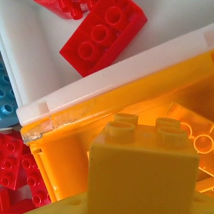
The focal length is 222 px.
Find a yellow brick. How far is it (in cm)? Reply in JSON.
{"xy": [141, 177], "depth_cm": 6.4}
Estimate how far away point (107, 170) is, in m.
0.065
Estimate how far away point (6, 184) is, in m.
0.198
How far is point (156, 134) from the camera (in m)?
0.072
